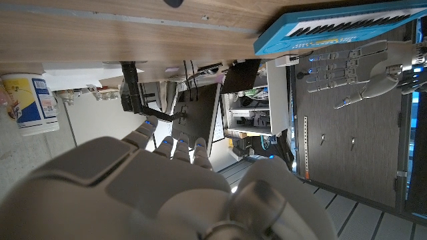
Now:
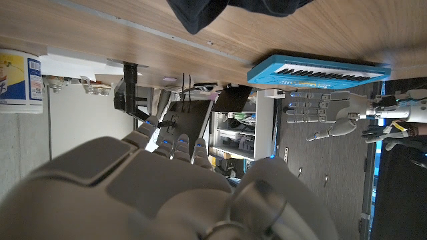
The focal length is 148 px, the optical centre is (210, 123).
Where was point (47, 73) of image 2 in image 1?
[56, 88]
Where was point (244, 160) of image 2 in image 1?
[261, 136]
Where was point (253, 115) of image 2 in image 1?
[265, 89]
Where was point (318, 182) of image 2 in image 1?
[344, 146]
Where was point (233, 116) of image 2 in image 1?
[244, 93]
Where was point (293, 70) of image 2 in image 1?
[309, 28]
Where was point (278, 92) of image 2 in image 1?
[291, 58]
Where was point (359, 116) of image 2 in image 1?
[402, 68]
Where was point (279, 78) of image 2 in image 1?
[292, 42]
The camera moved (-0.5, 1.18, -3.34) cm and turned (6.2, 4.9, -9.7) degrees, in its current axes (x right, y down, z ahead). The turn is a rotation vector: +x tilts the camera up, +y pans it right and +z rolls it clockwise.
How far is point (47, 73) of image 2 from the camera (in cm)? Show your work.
Match in image 1: (56, 88)
Lens distortion: small
Corrected for the turn = (56, 88) rotated by (-6.2, -4.9, 9.7) degrees = (40, 74)
Parallax in x = 40 − 47 = -7 px, too small to triangulate
Depth ≈ 83.4 cm
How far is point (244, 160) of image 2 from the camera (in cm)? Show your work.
Match in image 1: (261, 136)
Lens distortion: small
Corrected for the turn = (261, 136) rotated by (-6.2, -4.9, 9.7) degrees = (244, 159)
Parallax in y = 159 − 160 = -1 px, too small to triangulate
Depth ≈ 268.7 cm
